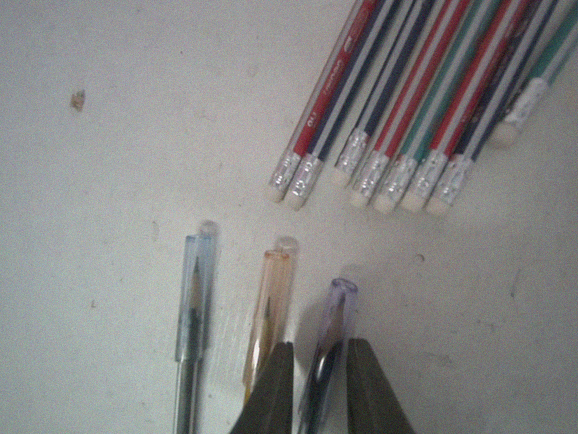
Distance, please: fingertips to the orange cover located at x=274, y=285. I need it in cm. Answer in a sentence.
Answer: The orange cover located at x=274, y=285 sits 2.7 cm from the gripper's fingertips.
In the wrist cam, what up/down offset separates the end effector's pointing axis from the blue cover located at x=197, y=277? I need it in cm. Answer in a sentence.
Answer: In the eye-in-hand camera, the up/down gap between the gripper's aim and the blue cover located at x=197, y=277 is 1.0 cm up.
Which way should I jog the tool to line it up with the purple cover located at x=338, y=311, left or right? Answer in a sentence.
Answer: To line up with the purple cover located at x=338, y=311, the gripper must shift right.
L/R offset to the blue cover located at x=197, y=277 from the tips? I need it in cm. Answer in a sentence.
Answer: To line the gripper up with the blue cover located at x=197, y=277, it needs to move 4.8 cm left.
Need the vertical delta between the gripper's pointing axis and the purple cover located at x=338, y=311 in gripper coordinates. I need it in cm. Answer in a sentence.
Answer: According to the wrist camera, the purple cover located at x=338, y=311 sits relative to the claw's center line at 1.2 cm up.
